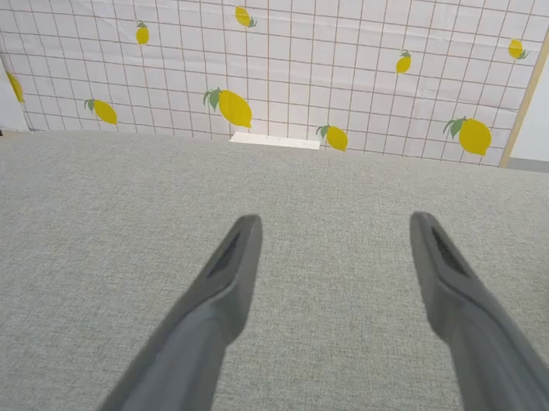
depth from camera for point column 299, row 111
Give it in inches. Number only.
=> 35.9
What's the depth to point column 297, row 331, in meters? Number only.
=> 0.217
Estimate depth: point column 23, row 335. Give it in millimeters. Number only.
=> 222
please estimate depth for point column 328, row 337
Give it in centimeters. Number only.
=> 21.2
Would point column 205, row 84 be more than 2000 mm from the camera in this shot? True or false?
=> false
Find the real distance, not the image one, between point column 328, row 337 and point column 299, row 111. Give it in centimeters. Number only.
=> 76.4
